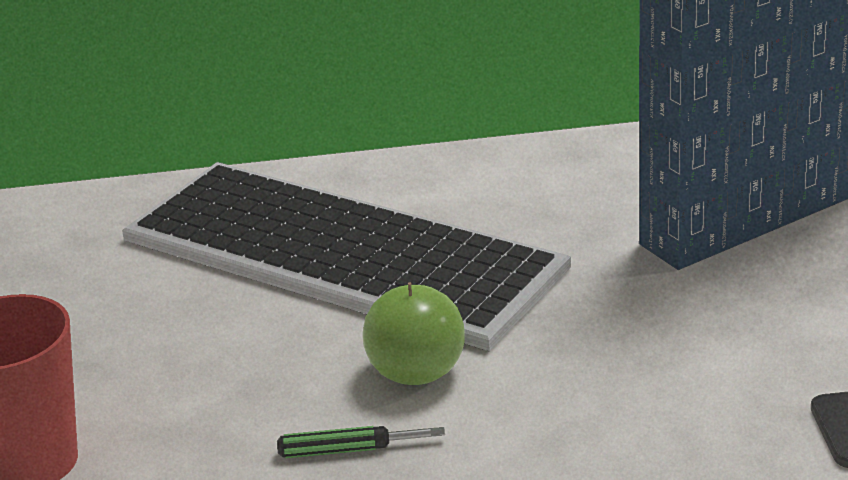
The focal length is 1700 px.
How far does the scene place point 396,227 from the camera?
1.395 metres

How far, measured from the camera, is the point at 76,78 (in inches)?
146.26

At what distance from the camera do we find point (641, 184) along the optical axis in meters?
1.347

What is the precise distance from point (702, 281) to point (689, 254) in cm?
2.6

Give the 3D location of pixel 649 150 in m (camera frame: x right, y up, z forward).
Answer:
(0.176, 0.070, 1.322)

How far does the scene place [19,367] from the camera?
1.096 meters

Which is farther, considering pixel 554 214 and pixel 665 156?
pixel 554 214

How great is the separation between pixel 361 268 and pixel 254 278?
90 mm

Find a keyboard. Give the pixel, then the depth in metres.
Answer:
(346, 248), 1.372 metres

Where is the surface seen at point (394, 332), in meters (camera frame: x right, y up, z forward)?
(-0.021, -0.065, 1.196)

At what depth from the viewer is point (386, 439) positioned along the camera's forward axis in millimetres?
1166

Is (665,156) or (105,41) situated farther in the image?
(105,41)

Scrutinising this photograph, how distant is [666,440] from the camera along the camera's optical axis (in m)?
1.162

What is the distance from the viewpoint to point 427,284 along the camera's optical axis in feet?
4.325

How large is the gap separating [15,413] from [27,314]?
0.270 ft

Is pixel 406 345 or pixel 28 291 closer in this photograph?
pixel 406 345

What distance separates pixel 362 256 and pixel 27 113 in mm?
2375

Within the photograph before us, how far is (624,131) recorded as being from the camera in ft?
5.078
